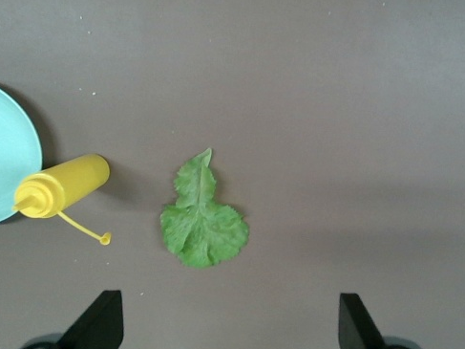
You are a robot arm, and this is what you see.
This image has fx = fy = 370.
distance from fingertips to the yellow squeeze bottle: 27.9 cm.
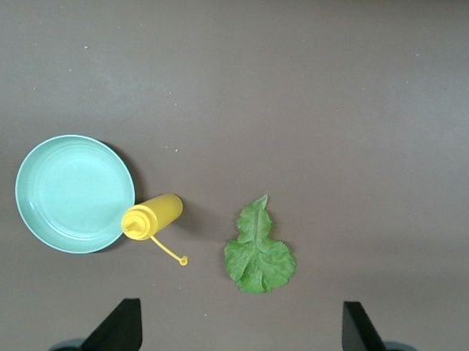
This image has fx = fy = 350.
distance from fingertips to the yellow squeeze bottle: 31.5 cm.
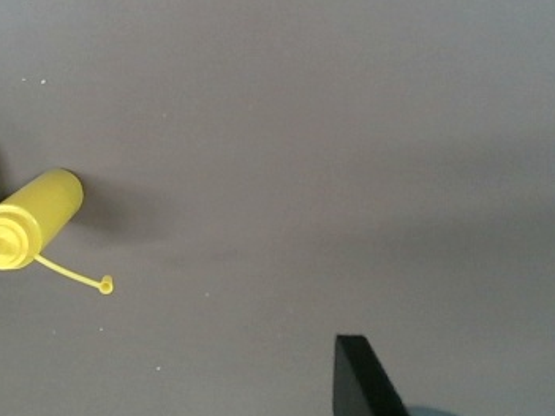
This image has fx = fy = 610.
distance from fingertips to the yellow squeeze bottle: 28.0 cm.
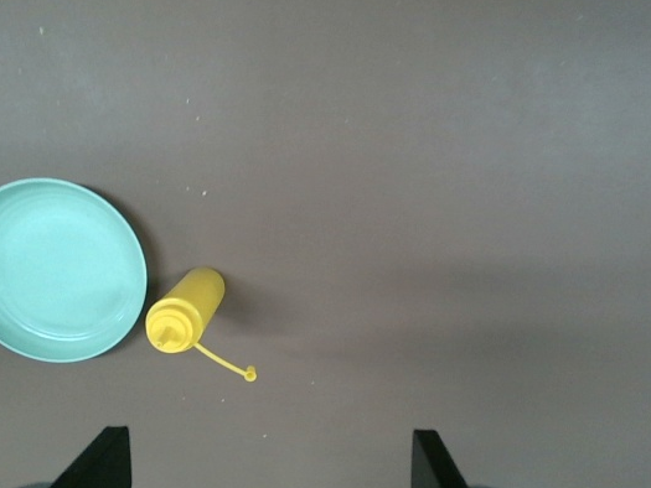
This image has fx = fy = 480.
distance from fingertips to the yellow squeeze bottle: 23.9 cm.
